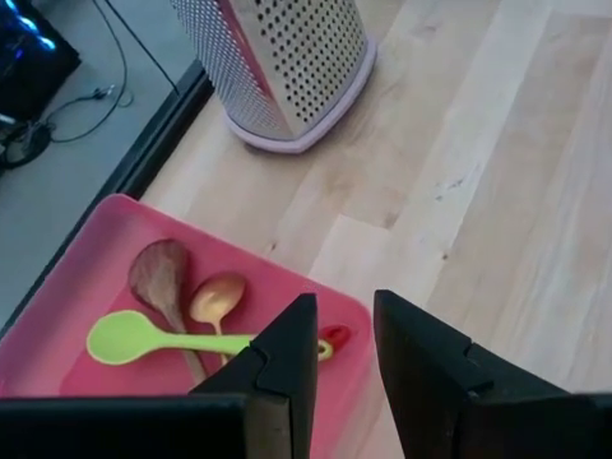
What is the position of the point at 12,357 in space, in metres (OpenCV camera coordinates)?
(-0.252, 0.110, 0.347)

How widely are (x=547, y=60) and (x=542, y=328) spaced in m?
0.236

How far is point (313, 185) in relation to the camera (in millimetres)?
377

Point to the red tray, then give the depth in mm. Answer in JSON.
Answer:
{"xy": [56, 319], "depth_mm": 370}

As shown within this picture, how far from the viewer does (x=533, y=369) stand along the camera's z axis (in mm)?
266

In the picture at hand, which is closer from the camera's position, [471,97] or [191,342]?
[191,342]

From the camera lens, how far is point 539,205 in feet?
1.009

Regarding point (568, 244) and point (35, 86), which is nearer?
point (568, 244)

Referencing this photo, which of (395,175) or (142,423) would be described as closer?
(142,423)

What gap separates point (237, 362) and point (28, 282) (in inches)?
80.22

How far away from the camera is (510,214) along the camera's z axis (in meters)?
0.311

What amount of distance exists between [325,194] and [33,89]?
8.190 feet

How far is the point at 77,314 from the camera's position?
0.379 meters

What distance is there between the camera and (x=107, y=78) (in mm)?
2196

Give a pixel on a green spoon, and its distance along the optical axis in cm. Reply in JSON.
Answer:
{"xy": [147, 339], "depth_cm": 33.0}

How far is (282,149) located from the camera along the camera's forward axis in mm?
379

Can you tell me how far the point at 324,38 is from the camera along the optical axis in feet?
1.099

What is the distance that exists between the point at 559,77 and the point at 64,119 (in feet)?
7.826

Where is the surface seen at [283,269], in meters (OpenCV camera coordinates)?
(-0.019, 0.034, 0.347)
